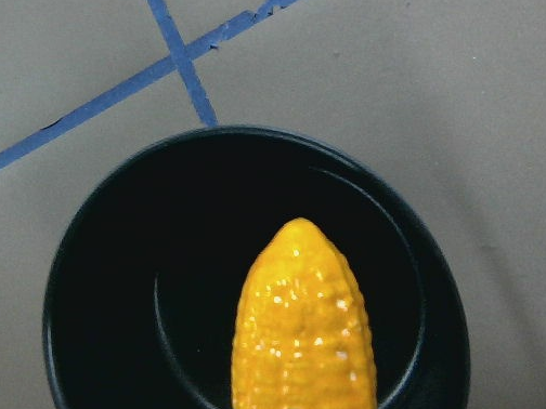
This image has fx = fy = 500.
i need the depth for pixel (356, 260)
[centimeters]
~27.0 cm

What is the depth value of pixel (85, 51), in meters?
~0.309 m

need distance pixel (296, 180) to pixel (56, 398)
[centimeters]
~15.7 cm

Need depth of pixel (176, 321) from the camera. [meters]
~0.292 m

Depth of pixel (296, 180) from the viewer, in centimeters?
~26.9 cm

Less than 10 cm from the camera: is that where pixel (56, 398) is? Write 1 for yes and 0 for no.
0

